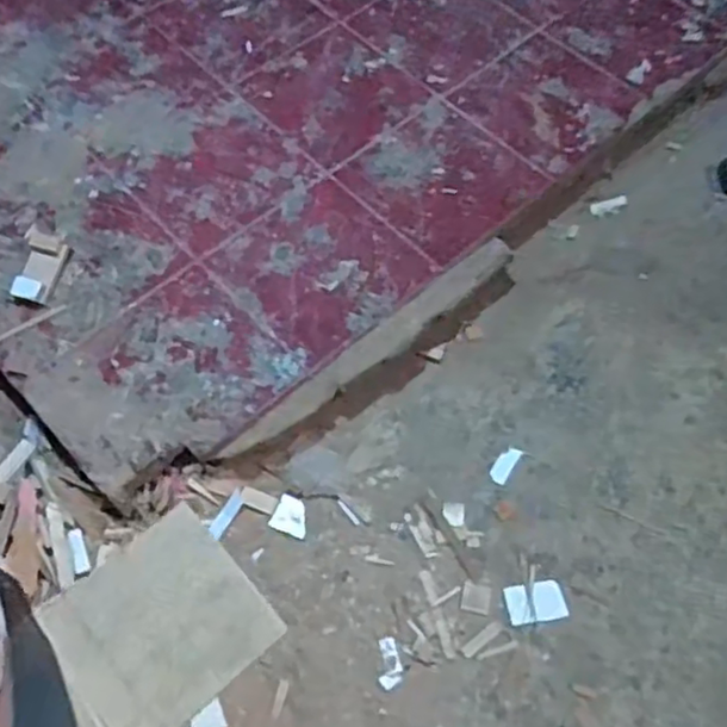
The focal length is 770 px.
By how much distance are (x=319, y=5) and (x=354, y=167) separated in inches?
17.88

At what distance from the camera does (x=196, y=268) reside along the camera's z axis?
130.8 cm

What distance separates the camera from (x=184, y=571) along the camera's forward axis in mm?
495

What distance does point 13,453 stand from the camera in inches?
47.94

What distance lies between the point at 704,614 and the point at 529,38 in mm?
1115

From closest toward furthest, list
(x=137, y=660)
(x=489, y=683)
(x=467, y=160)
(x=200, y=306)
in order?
(x=137, y=660)
(x=489, y=683)
(x=200, y=306)
(x=467, y=160)

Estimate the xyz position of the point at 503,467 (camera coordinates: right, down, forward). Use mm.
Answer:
(232, 173, 1271)

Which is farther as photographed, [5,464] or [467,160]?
[467,160]

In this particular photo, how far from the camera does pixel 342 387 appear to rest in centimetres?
126.1

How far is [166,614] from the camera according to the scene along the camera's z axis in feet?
1.567

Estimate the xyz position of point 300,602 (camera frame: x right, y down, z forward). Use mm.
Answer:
(-96, 367, 1178)

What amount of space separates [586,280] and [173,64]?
0.908 metres

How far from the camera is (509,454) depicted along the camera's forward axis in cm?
128.3

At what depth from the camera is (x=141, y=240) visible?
1332 millimetres

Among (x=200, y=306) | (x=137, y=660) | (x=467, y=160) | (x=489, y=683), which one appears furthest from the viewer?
(x=467, y=160)

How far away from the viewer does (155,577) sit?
0.488 metres

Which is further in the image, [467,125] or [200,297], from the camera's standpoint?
[467,125]

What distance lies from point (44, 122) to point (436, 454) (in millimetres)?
961

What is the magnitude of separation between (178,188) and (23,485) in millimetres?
572

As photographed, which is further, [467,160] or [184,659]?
[467,160]

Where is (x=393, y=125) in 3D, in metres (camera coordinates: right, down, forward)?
(0.057, -0.449, 1.450)

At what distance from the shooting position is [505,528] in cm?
122.1

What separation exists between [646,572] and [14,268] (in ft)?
3.752
